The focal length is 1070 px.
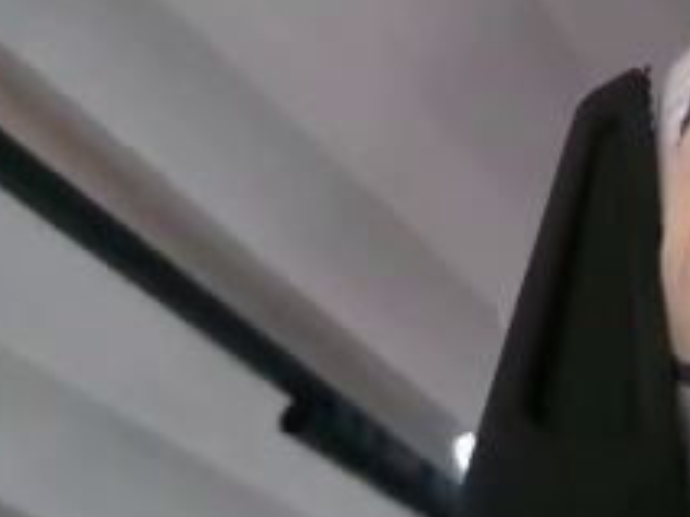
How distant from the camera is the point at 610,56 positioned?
1.058 metres

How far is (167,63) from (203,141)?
8.3 centimetres

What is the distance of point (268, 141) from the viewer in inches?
39.78

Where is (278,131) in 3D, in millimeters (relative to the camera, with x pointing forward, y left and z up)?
(1008, 58, 118)

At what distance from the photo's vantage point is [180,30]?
920 mm

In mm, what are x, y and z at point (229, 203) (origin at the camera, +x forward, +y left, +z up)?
(1030, 102, 53)

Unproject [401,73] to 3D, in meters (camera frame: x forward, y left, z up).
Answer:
(1.016, -0.056, 0.177)

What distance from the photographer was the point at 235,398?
44.81 inches

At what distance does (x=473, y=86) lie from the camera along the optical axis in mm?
1047

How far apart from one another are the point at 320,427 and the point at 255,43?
0.428m

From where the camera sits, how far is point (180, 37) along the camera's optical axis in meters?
0.924

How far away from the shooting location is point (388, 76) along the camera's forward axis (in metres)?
1.014

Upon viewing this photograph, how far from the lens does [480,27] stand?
101.5 cm

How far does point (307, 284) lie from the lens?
1.110m
